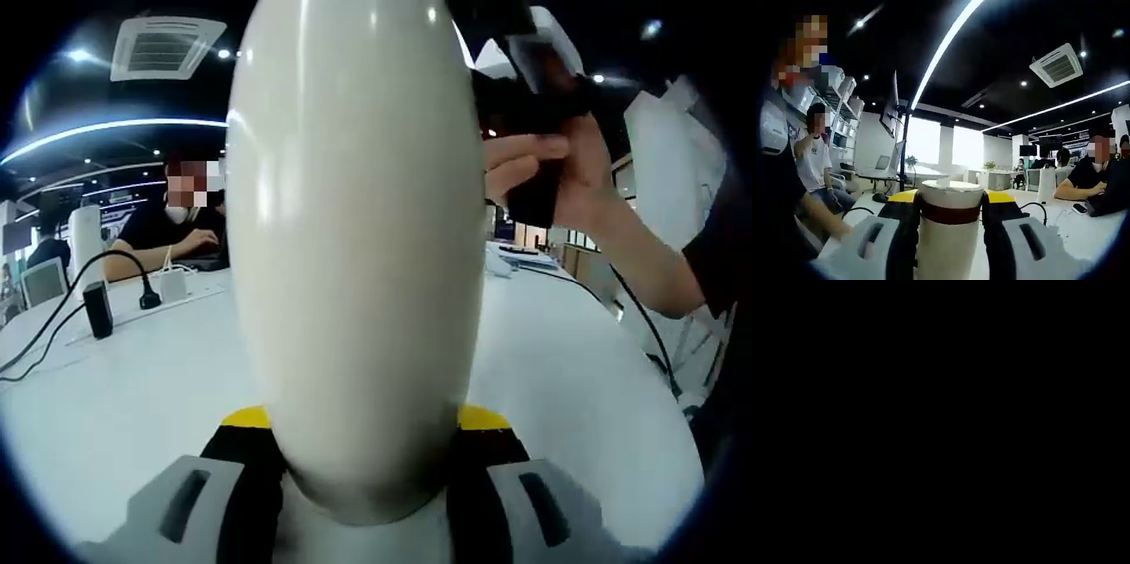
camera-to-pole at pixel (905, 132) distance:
0.89 m
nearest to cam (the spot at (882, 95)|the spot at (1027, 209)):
the spot at (1027, 209)
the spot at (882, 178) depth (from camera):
0.62 m
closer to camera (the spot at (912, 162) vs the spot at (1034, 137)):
the spot at (912, 162)
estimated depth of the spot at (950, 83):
3.09 m
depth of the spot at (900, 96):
3.59 m
